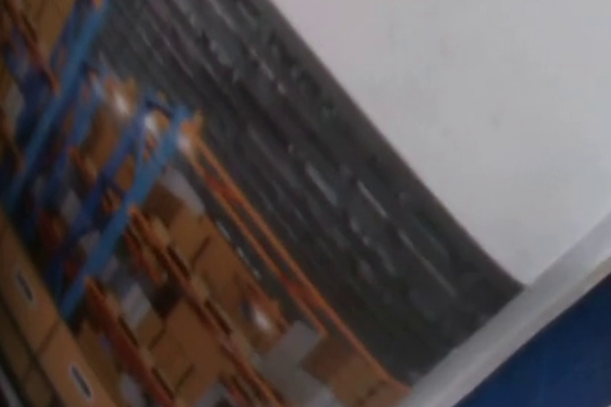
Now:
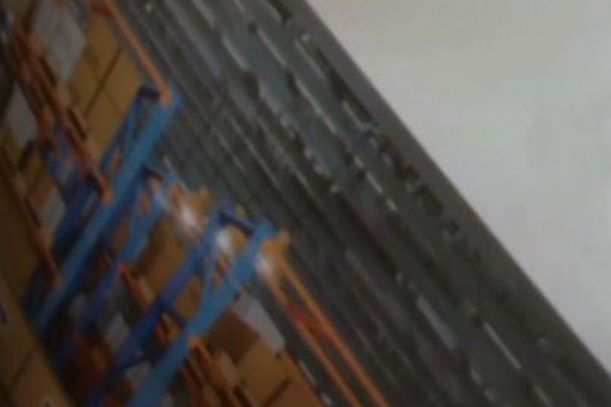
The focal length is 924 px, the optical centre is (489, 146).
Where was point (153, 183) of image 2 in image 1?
[92, 76]
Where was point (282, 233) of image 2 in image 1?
[196, 115]
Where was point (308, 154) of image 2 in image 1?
[213, 48]
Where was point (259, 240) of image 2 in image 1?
[179, 121]
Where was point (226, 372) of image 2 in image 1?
[159, 234]
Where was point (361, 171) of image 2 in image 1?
[256, 60]
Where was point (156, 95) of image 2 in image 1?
[90, 0]
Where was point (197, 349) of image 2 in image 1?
[135, 217]
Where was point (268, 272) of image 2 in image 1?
[188, 148]
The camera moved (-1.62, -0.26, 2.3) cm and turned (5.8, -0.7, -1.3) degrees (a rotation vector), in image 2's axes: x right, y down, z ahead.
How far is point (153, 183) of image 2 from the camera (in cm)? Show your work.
Match in image 1: (92, 76)
Lens distortion: small
Without the rotation = (92, 76) rotated by (-5.8, 0.7, 1.3) degrees = (107, 161)
Shift in x = 107 - 153 = -46 px
Pixels from centre = 107 - 489 = -382 px
Depth = (focal length · move right - pixels from centre · move ahead) / shift = (924 · (-1.62) - (-382) · 2.3) / (-46) = (-1496.88 - (-878.6)) / (-46) = -618.28 / (-46) = 13.4 cm
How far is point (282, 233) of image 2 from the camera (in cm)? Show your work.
Match in image 1: (196, 115)
Lens distortion: small
Without the rotation = (196, 115) rotated by (-5.8, 0.7, 1.3) degrees = (208, 202)
Shift in x = 208 - 282 = -74 px
Pixels from centre = 208 - 489 = -281 px
Depth = (focal length · move right - pixels from centre · move ahead) / shift = (924 · (-1.62) - (-281) · 2.3) / (-74) = (-1496.88 - (-646.3)) / (-74) = -850.58 / (-74) = 11.5 cm
